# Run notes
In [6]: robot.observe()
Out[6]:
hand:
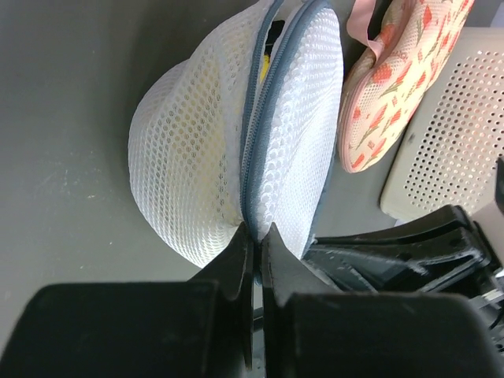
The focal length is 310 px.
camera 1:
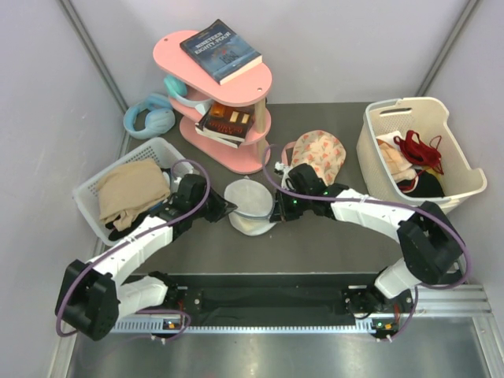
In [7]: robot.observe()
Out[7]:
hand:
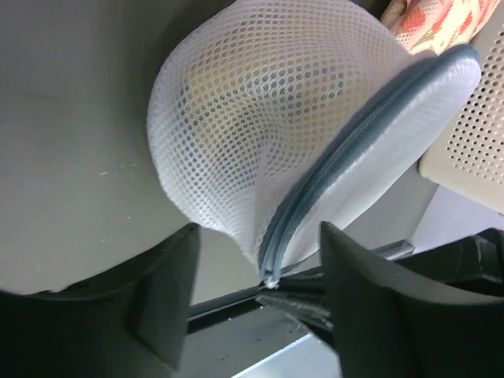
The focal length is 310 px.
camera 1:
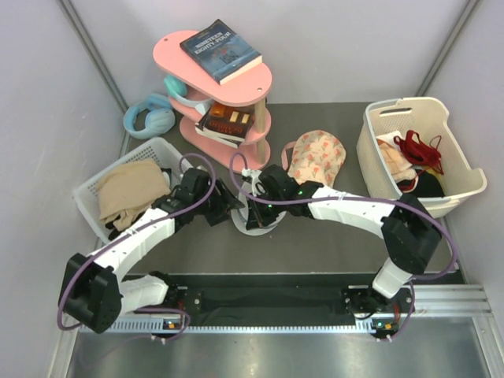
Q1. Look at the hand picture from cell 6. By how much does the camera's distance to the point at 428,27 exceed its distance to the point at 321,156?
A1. 92 millimetres

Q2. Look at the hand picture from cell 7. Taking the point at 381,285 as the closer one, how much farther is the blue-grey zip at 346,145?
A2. 54 millimetres

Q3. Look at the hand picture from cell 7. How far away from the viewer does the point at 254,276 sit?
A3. 359 millimetres

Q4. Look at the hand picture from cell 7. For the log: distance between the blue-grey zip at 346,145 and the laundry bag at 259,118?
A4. 43 millimetres

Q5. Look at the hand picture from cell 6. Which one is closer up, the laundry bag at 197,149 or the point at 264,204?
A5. the point at 264,204

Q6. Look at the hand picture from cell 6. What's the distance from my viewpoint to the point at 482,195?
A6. 452 millimetres

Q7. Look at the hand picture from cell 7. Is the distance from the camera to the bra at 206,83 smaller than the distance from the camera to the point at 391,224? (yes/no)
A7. yes

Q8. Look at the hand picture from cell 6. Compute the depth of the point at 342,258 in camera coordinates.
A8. 238 millimetres

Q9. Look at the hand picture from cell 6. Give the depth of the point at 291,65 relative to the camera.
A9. 118 millimetres

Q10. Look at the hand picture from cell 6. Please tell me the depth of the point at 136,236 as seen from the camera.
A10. 224 millimetres

